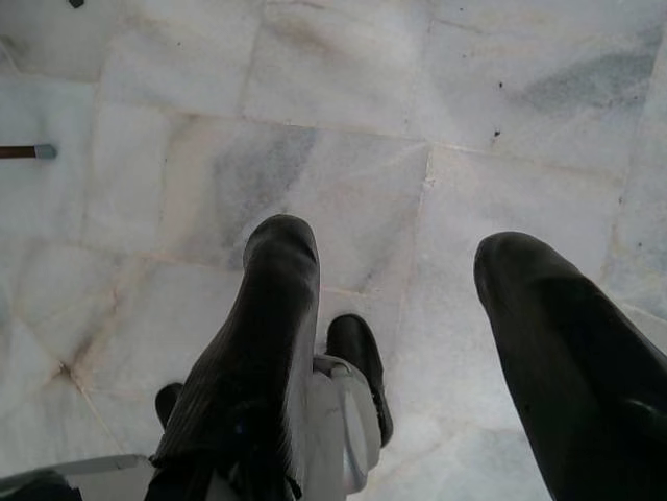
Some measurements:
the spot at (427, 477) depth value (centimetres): 61
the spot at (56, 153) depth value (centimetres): 74
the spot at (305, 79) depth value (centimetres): 67
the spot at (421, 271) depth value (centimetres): 62
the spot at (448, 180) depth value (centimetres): 63
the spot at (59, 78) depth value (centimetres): 75
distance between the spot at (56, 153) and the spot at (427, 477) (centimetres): 81
